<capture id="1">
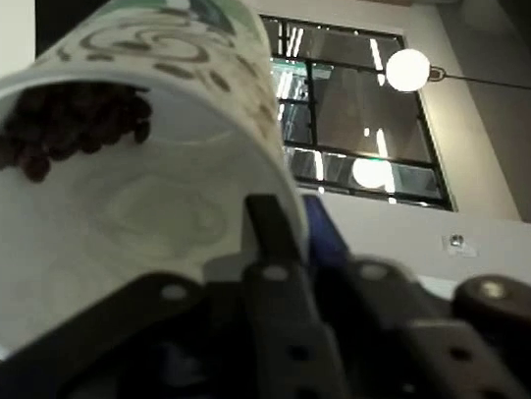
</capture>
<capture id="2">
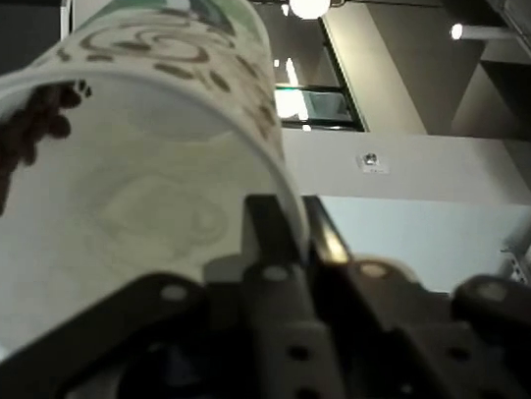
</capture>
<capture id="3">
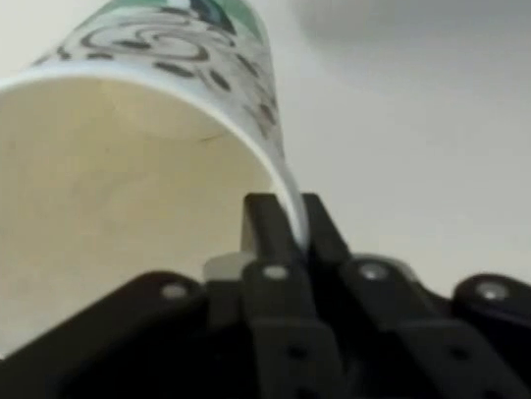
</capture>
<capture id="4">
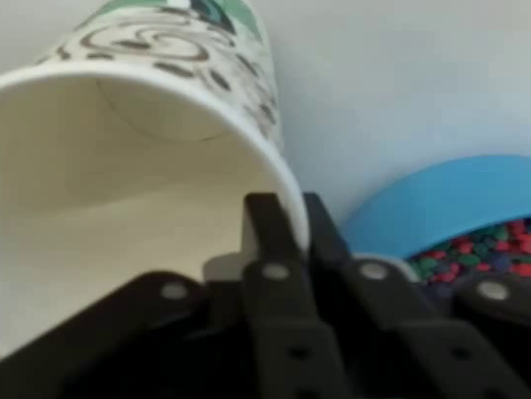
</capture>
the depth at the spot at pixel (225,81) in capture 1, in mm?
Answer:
Depth: 157 mm.
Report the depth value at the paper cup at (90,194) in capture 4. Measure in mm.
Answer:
It's 209 mm away.
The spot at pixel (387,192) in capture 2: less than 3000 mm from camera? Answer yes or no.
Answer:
No
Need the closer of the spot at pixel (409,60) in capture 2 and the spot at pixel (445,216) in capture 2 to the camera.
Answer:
The spot at pixel (445,216) in capture 2, I think.
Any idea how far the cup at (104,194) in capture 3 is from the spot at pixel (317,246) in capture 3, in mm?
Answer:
Approximately 96 mm.
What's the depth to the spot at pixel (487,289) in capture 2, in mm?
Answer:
Somewhere near 128 mm.
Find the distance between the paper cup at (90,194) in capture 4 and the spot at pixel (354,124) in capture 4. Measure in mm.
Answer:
Close to 128 mm.
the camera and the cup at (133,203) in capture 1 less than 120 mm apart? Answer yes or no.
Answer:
No
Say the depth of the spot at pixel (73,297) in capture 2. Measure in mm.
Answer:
Roughly 188 mm.
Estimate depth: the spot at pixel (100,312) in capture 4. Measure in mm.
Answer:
The depth is 112 mm.
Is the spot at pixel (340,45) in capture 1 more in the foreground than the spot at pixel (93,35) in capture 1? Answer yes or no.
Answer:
No
